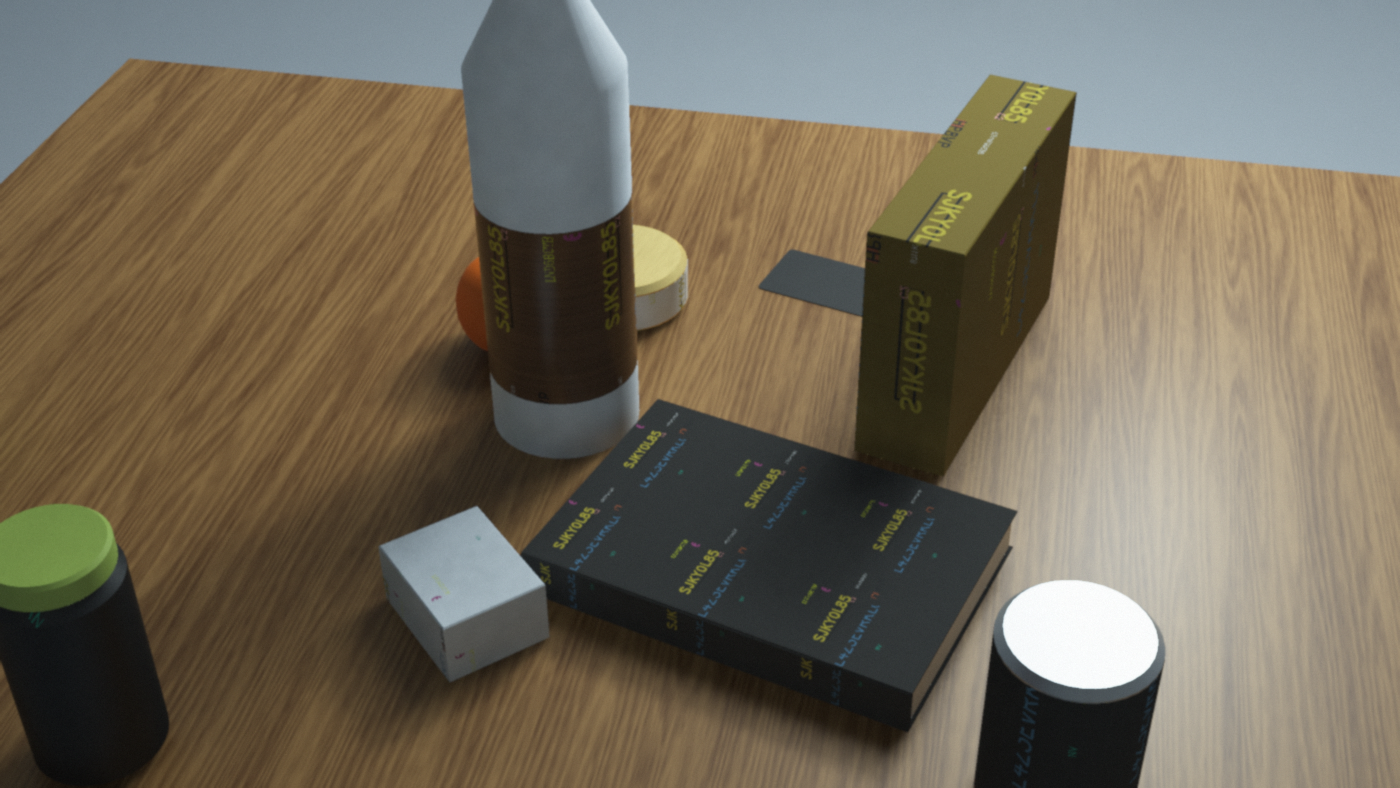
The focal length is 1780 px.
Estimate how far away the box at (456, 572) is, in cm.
98.0
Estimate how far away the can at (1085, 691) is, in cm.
74.8
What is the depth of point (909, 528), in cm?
95.5
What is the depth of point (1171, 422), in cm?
107.1
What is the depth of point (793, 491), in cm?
98.0
